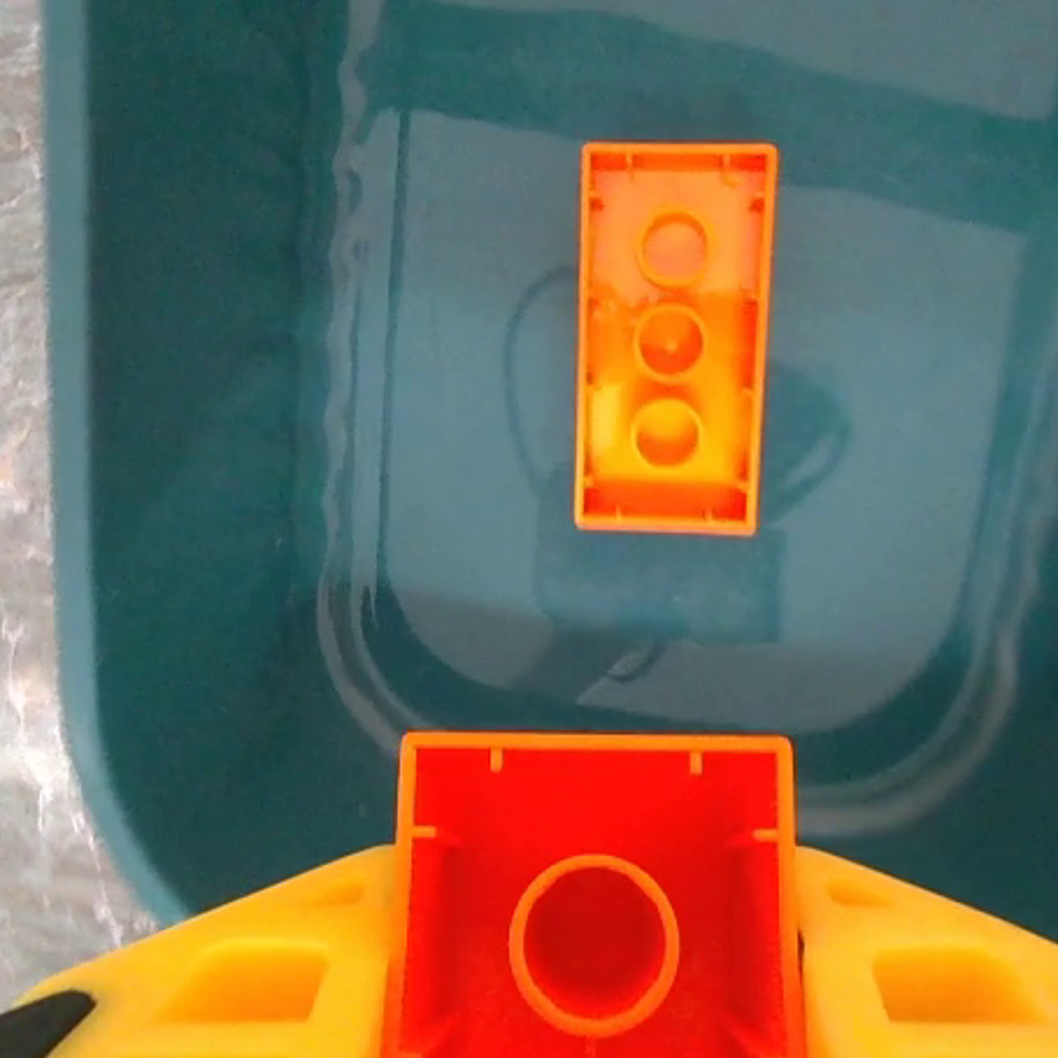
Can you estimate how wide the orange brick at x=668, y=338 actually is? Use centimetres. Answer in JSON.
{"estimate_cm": 3.2}
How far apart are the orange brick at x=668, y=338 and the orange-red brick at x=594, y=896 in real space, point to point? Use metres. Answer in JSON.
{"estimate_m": 0.106}
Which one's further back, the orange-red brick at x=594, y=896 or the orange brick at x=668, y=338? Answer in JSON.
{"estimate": "orange brick"}
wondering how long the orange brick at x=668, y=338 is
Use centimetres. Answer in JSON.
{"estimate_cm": 6.4}
